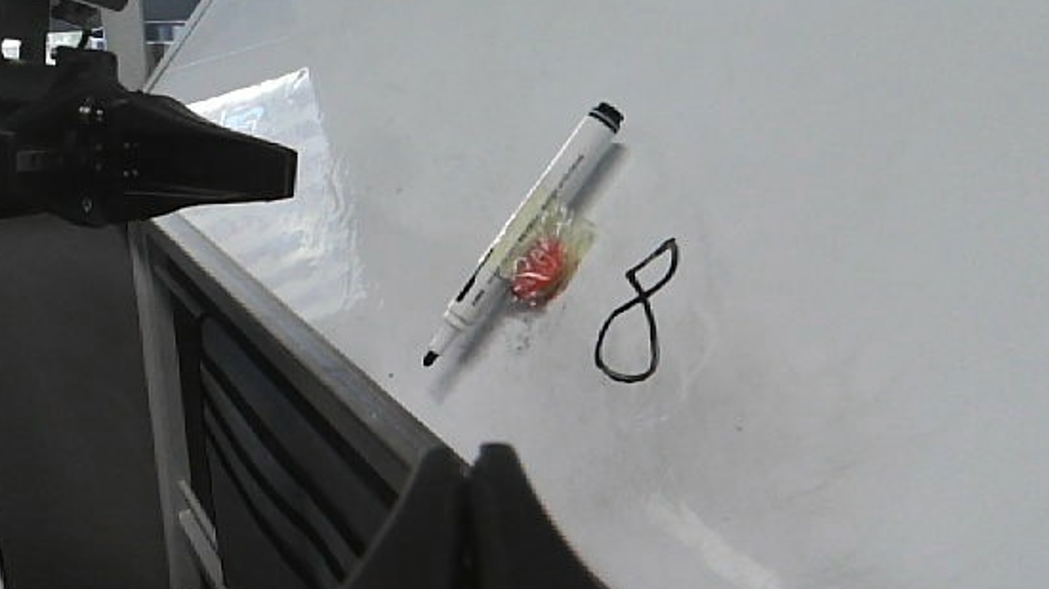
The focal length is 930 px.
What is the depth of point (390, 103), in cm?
58.1
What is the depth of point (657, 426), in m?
0.335
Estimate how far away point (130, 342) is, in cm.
109.0
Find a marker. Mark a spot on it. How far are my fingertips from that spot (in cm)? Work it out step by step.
Where the fingertips would meet: at (472, 513), depth: about 11.7 cm
Marker: at (571, 166), depth: about 41.4 cm
Ahead = object depth - fingertip depth = 41.4 - 11.7 = 29.7 cm
Right of the fingertips: about 4.5 cm
Down from the fingertips: about -7.3 cm
Distance = sqrt(ahead^2 + right^2 + down^2) = sqrt(29.7^2 + 4.5^2 + (-7.3)^2) = 30.9 cm
